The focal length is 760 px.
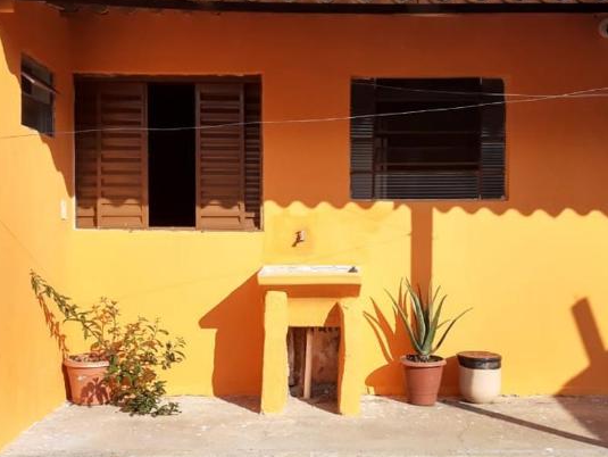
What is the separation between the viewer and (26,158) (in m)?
5.29

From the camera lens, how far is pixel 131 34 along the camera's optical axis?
20.1ft

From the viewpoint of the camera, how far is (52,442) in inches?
190

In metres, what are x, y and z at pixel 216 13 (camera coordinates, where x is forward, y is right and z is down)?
(5.63, -0.64, -1.58)

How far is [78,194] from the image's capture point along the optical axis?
6309mm

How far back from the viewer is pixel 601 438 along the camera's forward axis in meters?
4.91

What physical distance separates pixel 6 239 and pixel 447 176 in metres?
3.40

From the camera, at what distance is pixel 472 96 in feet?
20.4

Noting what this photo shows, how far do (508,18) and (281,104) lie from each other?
1.95 meters

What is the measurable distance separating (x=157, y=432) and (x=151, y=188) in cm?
265

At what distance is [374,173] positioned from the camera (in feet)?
20.6

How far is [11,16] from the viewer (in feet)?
16.3

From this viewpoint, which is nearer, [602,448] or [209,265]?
[602,448]

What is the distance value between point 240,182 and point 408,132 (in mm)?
1444

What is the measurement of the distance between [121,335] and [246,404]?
114 cm

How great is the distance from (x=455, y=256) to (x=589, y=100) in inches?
64.8

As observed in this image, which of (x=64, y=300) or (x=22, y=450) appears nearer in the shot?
(x=22, y=450)

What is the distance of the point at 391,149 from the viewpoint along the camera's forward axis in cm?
628

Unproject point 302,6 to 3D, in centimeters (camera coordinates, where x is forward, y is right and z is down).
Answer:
(495, -1, -144)

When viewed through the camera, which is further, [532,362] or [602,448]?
[532,362]

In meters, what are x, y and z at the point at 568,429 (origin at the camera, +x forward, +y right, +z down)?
(5.12, 1.79, 1.35)
